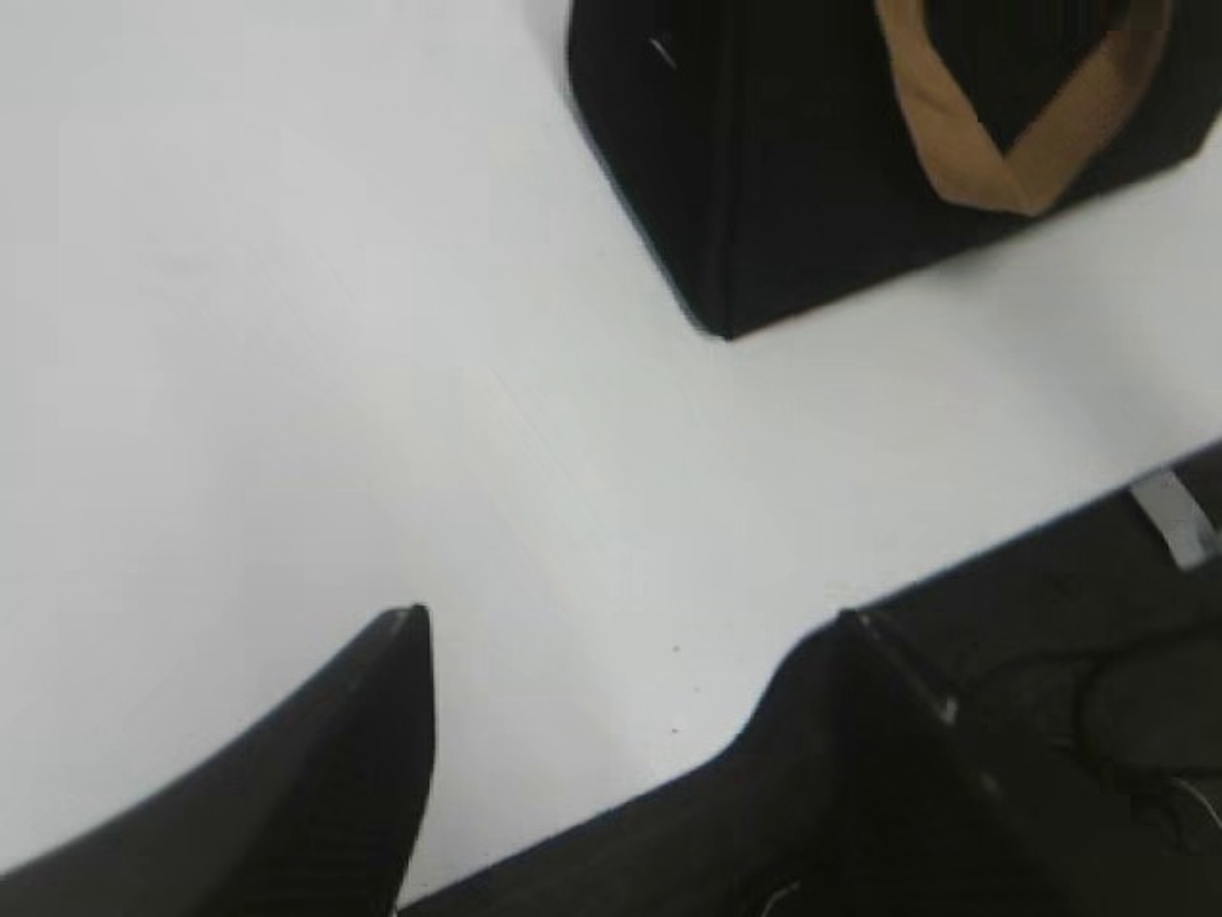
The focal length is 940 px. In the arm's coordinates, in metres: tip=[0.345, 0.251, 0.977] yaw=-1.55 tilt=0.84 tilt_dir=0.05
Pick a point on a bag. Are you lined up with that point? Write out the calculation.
Bag: at (808, 151)
Spot straight below the gripper: (636, 816)
Offset right in the image ~ 0.056 m
Offset up in the image ~ 0.194 m
Image right, in the arm's axes = (cos(yaw), sin(yaw)) = (cos(-1.55), sin(-1.55)) = (0.021, -1.000)
Image up, in the arm's axes = (-sin(yaw), cos(yaw)) = (1.000, 0.021)
Move = offset right * image right + offset up * image up = 0.056 * (0.021, -1.000) + 0.194 * (1.000, 0.021) = (0.195, -0.052) m
New position = tip + move = (0.345, 0.251) + (0.195, -0.052) = (0.540, 0.199) m
Length of the move = sqrt(0.195**2 + (-0.052)**2) = 0.202 m
Lined up (within 0.02 m)? 0.202 >= 0.02, so no
